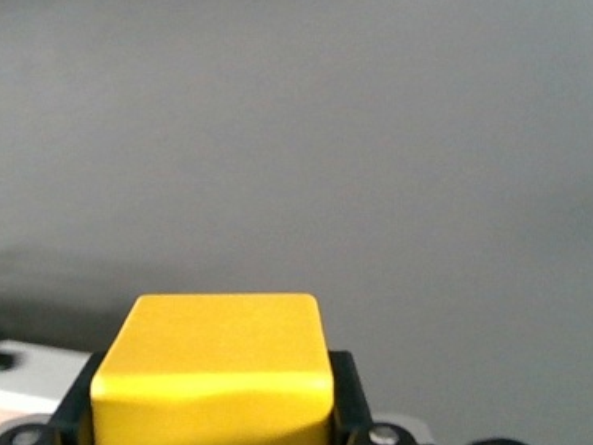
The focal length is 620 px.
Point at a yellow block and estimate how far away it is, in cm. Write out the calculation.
Position in the image: (210, 393)
Edge pixels: (94, 423), (328, 423)
Size in the image = 328 - 94 = 234 px
True size: about 4.7 cm
Depth = focal length * true size / size in the image = 620 * 4.7 / 234 = 12.5 cm
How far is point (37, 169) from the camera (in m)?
0.564
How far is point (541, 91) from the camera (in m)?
0.507
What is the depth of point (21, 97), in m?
0.553
